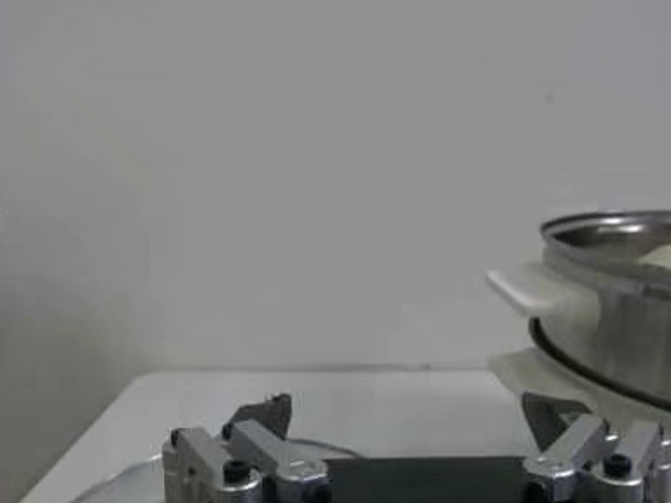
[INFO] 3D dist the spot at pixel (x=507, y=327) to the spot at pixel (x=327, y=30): 15.7 inches
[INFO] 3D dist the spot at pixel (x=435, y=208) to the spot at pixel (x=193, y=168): 11.0 inches
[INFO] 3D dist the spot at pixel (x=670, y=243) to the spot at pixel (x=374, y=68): 13.8 inches
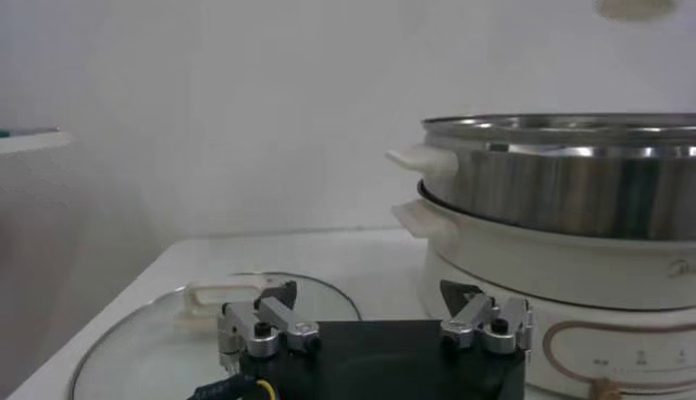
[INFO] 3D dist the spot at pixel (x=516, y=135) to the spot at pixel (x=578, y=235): 3.2 inches
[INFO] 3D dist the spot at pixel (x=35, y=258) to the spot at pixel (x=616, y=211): 34.8 inches
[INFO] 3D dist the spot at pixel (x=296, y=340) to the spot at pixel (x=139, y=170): 23.9 inches
